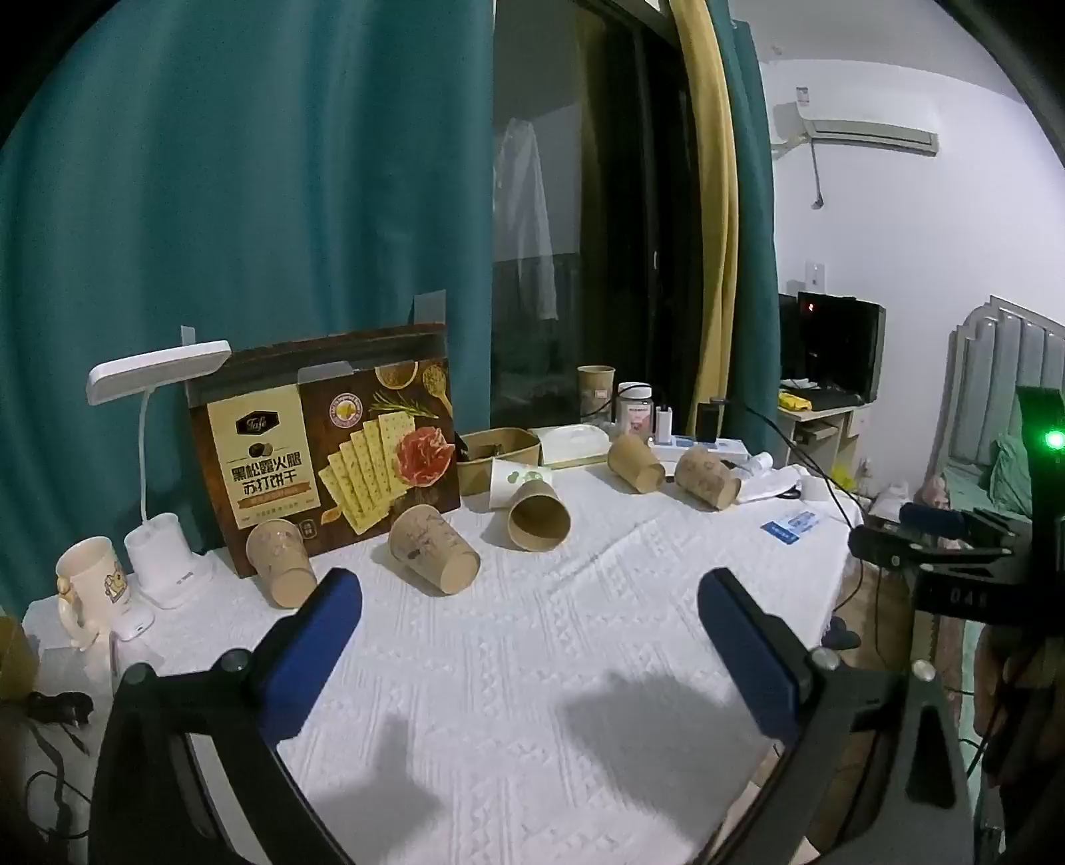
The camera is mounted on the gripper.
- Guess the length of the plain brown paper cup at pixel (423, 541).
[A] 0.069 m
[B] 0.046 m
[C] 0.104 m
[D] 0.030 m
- [C] 0.104 m
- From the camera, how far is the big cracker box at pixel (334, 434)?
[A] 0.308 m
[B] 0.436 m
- [B] 0.436 m
